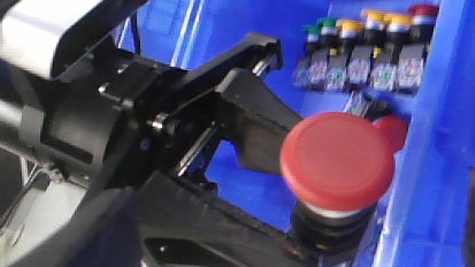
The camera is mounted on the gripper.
What does the red button at pixel (x=337, y=165) measure across? Reply in plain English. My estimate is 0.037m.
